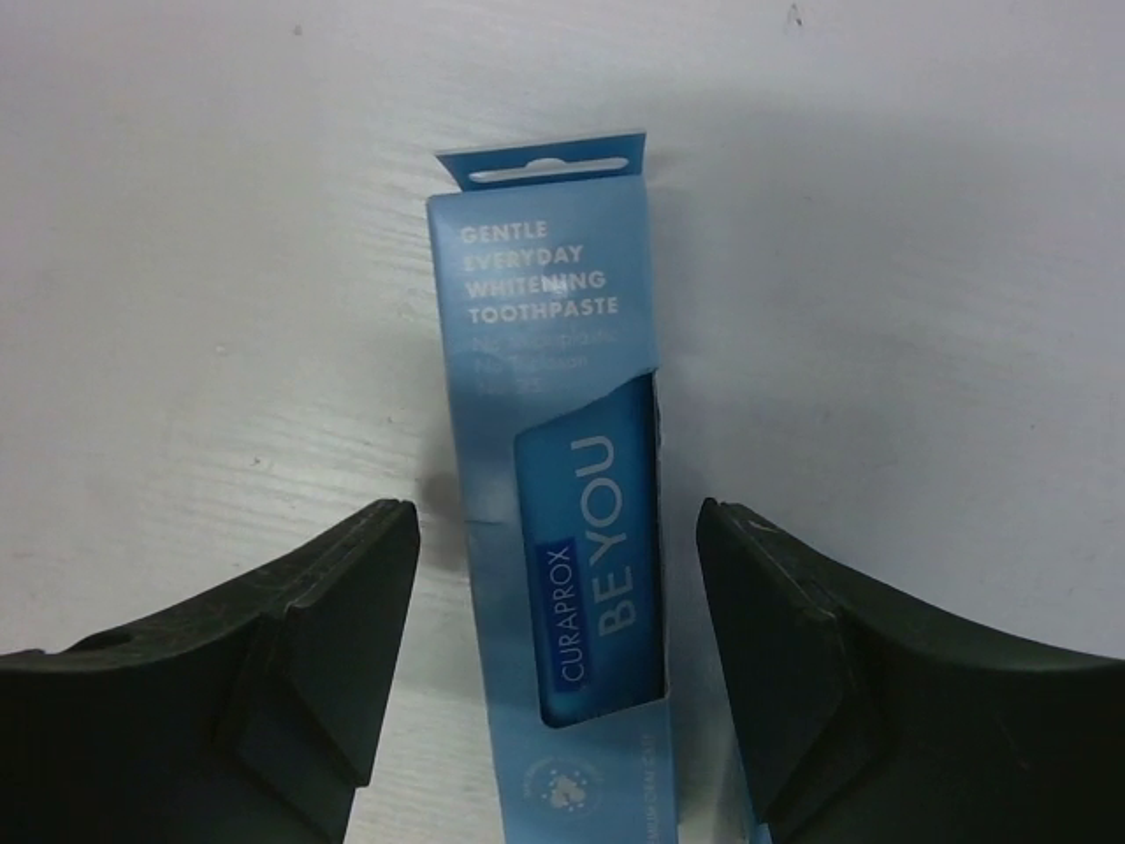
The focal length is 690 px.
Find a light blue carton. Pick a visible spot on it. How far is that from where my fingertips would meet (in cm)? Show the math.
Where the fingertips would meet: at (545, 507), depth: about 14.9 cm
Light blue carton: at (540, 250), depth: about 11.4 cm
Forward = object depth - fingertip depth = 11.4 - 14.9 = -3.5 cm
Right of the fingertips: about 0.0 cm
Down from the fingertips: about -4.7 cm
Total distance = sqrt(forward^2 + right^2 + down^2) = sqrt((-3.5)^2 + 0.0^2 + (-4.7)^2) = 5.9 cm
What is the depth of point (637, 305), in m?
0.115
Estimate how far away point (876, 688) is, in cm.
7.0
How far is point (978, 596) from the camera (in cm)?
15.6
